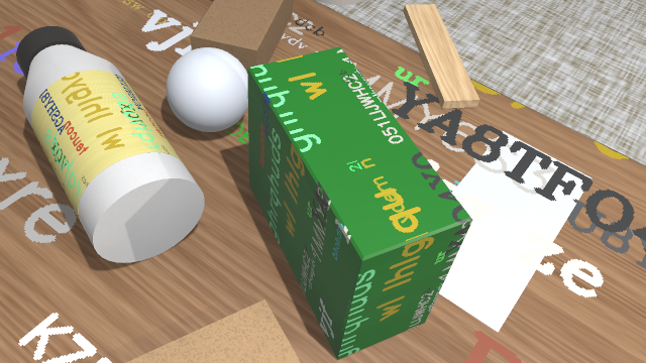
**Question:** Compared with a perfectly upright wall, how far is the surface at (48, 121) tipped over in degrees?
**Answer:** 41

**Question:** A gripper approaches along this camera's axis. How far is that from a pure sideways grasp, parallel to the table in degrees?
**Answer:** 49

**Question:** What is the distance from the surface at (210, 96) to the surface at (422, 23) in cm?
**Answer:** 15.5

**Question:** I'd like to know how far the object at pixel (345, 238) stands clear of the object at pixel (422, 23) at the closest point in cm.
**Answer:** 7.7

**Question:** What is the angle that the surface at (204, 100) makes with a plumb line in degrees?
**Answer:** 28

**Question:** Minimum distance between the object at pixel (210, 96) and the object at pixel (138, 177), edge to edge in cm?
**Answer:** 1.3

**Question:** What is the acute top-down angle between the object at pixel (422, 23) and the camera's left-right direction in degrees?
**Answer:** 81

